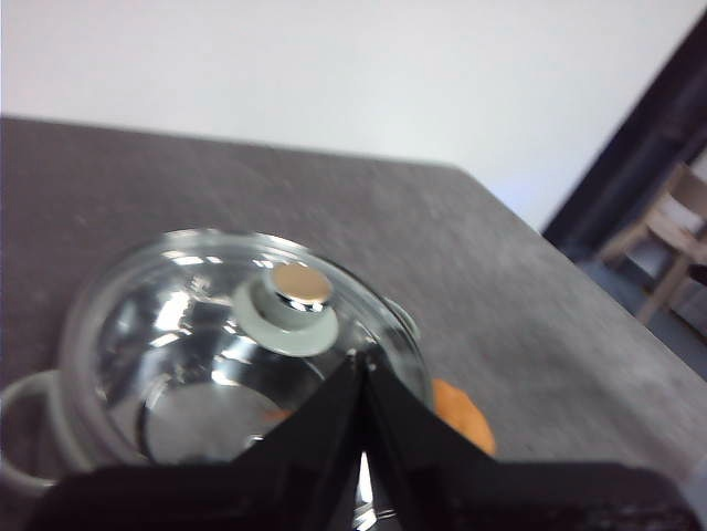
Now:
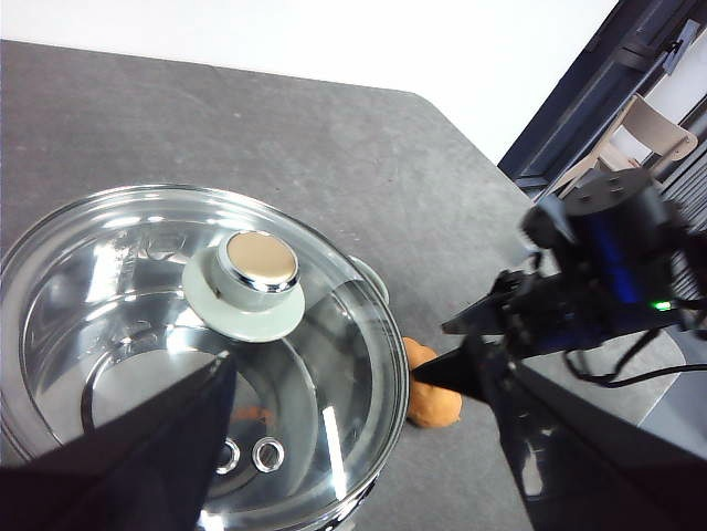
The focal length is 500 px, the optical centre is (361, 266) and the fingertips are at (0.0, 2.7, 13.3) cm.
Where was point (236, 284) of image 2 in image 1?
[279, 305]
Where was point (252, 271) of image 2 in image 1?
[293, 294]
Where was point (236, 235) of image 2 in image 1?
[280, 264]
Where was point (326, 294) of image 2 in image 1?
[354, 327]
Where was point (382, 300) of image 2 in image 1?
[412, 334]
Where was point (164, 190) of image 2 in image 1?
[219, 236]
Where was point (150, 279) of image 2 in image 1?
[201, 317]
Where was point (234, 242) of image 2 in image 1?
[278, 270]
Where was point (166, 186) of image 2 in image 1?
[221, 232]
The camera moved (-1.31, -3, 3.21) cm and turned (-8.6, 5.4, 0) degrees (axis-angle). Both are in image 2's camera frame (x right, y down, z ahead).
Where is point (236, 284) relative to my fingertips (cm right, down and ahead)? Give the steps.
Same point in image 1: (279, 305)
Lens distortion: small
With the camera's turn undone = (279, 305) rotated by (8.6, -5.4, 0) degrees = (230, 230)
Disparity in y = 230 - 284 = -54 px
Pixels from centre = 230 - 266 = -36 px
Depth = (focal length * move down - pixels from centre * move ahead) / disparity = (500 * (-3) - (-36) * 3.21) / (-54) = (-1500 - (-115.56)) / (-54) = -1384.44 / (-54) = 25.6 cm
Right of the camera = (x - centre x) * depth / focal length = (236 - 361) * 25.6 / 500 = -6.4 cm
Down from the camera = (y - centre y) * depth / focal length = (284 - 266) * 25.6 / 500 = 0.9 cm
From the fingertips = (right, down, depth) - fingertips = (-6.4, 0.9, 25.6) - (0.0, 2.7, 13.3) = (-6.4, -1.8, 12.3) cm
Would closing now pinch that exact spot? no
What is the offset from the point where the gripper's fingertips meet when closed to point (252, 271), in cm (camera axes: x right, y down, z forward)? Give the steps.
Same point in image 1: (293, 294)
Lens distortion: small
With the camera's turn undone = (293, 294) rotated by (8.6, -5.4, 0) degrees = (244, 219)
Disparity in y = 219 - 271 = -52 px
Pixels from centre = 219 - 266 = -47 px
Depth = (focal length * move down - pixels from centre * move ahead) / disparity = (500 * (-3) - (-47) * 3.21) / (-52) = (-1500 - (-150.87)) / (-52) = -1349.13 / (-52) = 25.9 cm
Right of the camera = (x - centre x) * depth / focal length = (252 - 361) * 25.9 / 500 = -5.6 cm
Down from the camera = (y - centre y) * depth / focal length = (271 - 266) * 25.9 / 500 = 0.3 cm
From the fingertips = (right, down, depth) - fingertips = (-5.6, 0.3, 25.9) - (0.0, 2.7, 13.3) = (-5.6, -2.4, 12.6) cm
Would closing now pinch that exact spot? no
